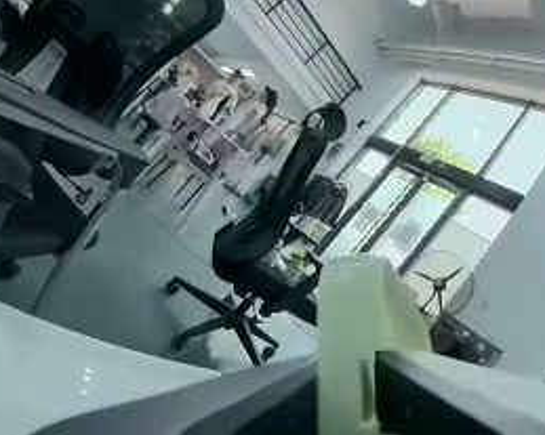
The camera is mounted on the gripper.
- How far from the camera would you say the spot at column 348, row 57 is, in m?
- 6.20 meters
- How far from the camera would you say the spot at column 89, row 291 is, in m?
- 1.11 meters
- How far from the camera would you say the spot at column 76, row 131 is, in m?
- 0.35 meters
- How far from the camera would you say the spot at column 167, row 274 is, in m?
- 1.66 meters
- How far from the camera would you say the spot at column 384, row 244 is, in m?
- 4.55 meters
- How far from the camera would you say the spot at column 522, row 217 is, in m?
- 2.98 meters
